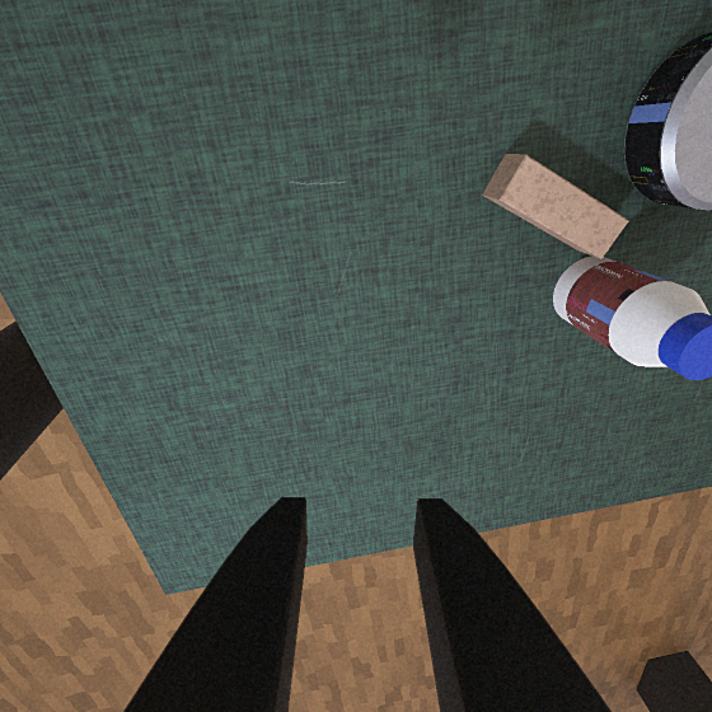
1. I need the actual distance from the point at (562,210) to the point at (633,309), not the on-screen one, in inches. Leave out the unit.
2.5
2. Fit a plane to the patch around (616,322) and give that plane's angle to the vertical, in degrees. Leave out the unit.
0
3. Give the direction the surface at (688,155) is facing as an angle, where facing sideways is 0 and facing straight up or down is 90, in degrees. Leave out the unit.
90
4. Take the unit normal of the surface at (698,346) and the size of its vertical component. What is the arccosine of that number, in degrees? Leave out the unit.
0
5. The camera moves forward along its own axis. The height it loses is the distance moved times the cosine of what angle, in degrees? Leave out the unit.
28
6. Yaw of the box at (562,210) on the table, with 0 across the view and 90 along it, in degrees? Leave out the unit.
26
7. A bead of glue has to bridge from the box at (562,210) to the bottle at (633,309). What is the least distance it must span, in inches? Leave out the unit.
0.3
